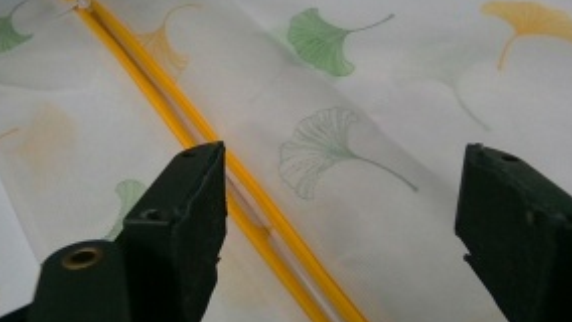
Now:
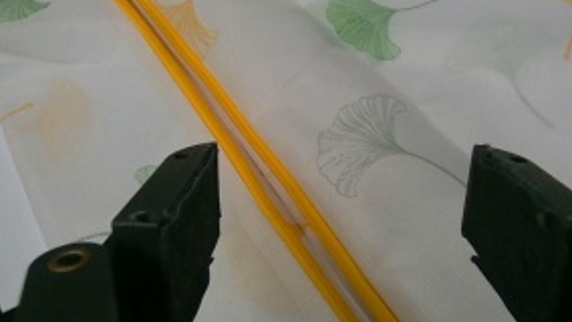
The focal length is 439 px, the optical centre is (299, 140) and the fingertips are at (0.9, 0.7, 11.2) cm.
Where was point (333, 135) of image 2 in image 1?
[293, 145]
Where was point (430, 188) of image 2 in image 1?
[379, 189]
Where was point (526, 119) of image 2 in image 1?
[466, 124]
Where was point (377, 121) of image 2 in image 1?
[332, 131]
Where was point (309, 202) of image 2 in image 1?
[273, 206]
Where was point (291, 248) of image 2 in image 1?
[258, 248]
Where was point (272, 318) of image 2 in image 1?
[243, 312]
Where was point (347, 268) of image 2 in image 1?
[309, 264]
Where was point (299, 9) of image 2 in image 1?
[262, 32]
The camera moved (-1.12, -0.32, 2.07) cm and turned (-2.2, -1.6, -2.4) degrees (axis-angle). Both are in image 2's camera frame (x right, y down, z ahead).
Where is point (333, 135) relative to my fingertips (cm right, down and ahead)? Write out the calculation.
In image 1: (293, 145)
Lens distortion: small
Corrected for the turn = (293, 145) rotated by (2.2, 1.6, 2.4) degrees = (305, 128)
Parallax in x = 305 - 333 = -28 px
Pixels from centre = 305 - 299 = 6 px
Depth = (focal length * move right - pixels from centre * move ahead) / parallax = (439 * (-1.12) - 6 * 2.07) / (-28) = (-491.68 - 12.42) / (-28) = -504.1 / (-28) = 18.0 cm
Right of the camera = (x - centre x) * depth / focal length = (333 - 299) * 18.0 / 439 = 1.4 cm
Down from the camera = (y - centre y) * depth / focal length = (135 - 140) * 18.0 / 439 = -0.2 cm
From the fingertips = (right, down, depth) - fingertips = (1.4, -0.2, 18.0) - (0.9, 0.7, 11.2) = (0.5, -0.9, 6.8) cm
Between the fingers? no
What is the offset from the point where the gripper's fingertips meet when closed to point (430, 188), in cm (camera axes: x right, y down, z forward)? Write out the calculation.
In image 1: (379, 189)
Lens distortion: small
Corrected for the turn = (379, 189) rotated by (2.2, 1.6, 2.4) degrees = (390, 176)
Parallax in x = 390 - 430 = -40 px
Pixels from centre = 390 - 299 = 91 px
Depth = (focal length * move right - pixels from centre * move ahead) / parallax = (439 * (-1.12) - 91 * 2.07) / (-40) = (-491.68 - 188.37) / (-40) = -680.05 / (-40) = 17.0 cm
Right of the camera = (x - centre x) * depth / focal length = (430 - 299) * 17.0 / 439 = 5.1 cm
Down from the camera = (y - centre y) * depth / focal length = (188 - 140) * 17.0 / 439 = 1.9 cm
From the fingertips = (right, down, depth) - fingertips = (5.1, 1.9, 17.0) - (0.9, 0.7, 11.2) = (4.2, 1.2, 5.8) cm
Between the fingers? no
